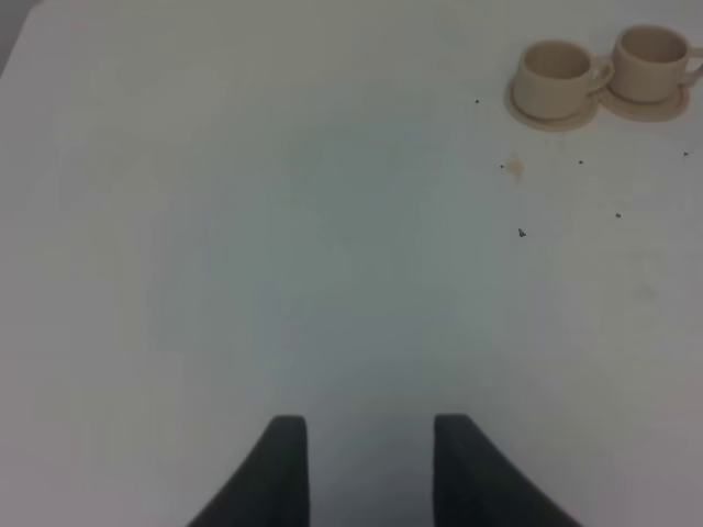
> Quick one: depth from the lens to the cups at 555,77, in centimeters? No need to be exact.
52 cm.
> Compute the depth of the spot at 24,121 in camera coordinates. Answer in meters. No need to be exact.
0.54 m.
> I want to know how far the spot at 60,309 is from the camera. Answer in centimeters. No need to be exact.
43 cm.
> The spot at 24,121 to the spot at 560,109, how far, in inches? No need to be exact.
17 in.
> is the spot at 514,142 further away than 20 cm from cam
Yep.
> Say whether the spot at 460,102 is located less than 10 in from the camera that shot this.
Nope.
